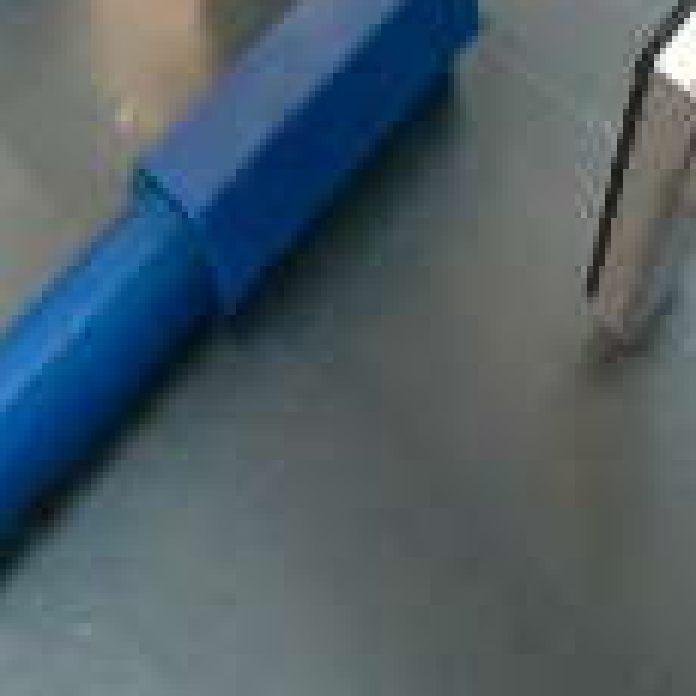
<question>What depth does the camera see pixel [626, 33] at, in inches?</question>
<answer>6 in.</answer>
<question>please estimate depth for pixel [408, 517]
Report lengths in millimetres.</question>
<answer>126 mm.</answer>
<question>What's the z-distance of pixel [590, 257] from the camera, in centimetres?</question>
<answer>14 cm.</answer>
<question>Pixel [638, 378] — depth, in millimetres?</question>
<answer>134 mm.</answer>
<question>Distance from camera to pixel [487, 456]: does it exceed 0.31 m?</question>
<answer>No.</answer>
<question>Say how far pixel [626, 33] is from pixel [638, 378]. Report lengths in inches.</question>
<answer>2 in.</answer>
